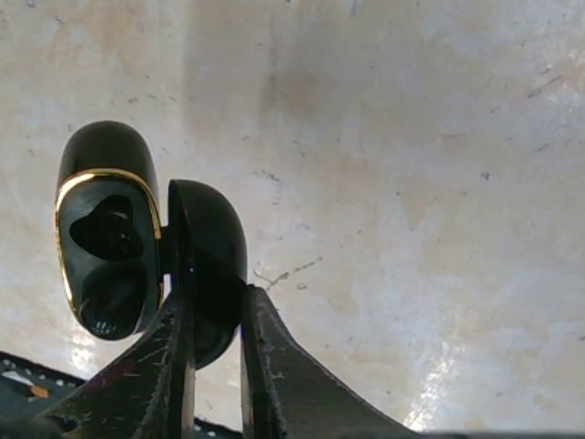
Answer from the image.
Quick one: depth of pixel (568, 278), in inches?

8.5 inches.

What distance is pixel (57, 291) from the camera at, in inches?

10.6 inches.

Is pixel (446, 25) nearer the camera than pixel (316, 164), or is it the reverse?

Pixel (446, 25).

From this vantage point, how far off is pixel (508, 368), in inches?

9.5 inches.

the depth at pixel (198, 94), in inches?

8.2 inches.

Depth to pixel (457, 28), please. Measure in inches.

7.1 inches.

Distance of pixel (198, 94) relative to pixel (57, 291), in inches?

4.7 inches.

